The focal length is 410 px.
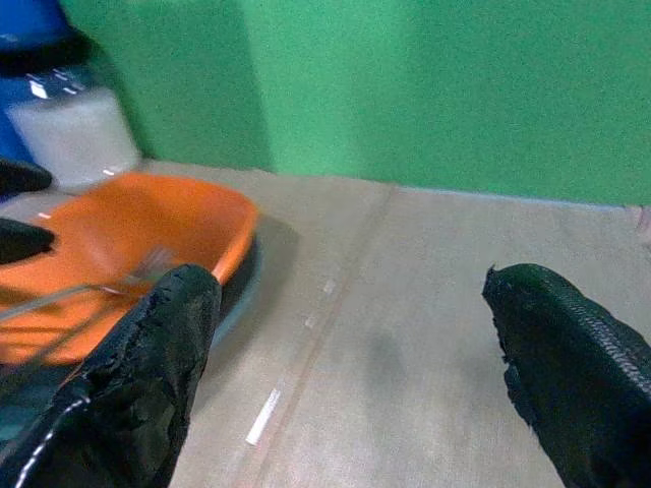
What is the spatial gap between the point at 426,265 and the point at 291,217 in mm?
143

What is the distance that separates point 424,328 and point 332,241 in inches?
4.82

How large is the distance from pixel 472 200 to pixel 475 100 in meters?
0.095

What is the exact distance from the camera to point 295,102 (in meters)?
0.414

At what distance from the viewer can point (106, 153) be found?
1.547ft

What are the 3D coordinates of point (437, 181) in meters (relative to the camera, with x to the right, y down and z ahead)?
(0.110, -0.061, 0.412)

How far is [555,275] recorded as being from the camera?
0.084m

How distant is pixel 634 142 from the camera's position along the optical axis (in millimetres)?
329

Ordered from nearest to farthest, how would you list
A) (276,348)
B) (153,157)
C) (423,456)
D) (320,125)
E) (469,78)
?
(423,456), (276,348), (469,78), (320,125), (153,157)

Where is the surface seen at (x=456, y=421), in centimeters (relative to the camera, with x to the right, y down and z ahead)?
(7.2, 10.0, 23.0)

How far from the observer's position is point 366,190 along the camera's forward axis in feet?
1.405

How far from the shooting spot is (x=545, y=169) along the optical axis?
1.202ft

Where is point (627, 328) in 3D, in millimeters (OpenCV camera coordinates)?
(49, 14, 68)

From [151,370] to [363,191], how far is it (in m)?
0.376

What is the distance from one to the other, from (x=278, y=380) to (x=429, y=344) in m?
0.102

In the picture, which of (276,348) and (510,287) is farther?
(276,348)

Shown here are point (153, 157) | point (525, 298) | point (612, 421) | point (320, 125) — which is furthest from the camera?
point (153, 157)

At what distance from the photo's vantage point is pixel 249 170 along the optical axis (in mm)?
488

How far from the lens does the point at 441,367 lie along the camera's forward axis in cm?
25.8

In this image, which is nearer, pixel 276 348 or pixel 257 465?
pixel 257 465

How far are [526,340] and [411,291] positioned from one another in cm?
23.4

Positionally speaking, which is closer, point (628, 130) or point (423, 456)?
point (423, 456)

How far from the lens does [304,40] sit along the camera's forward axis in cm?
37.2
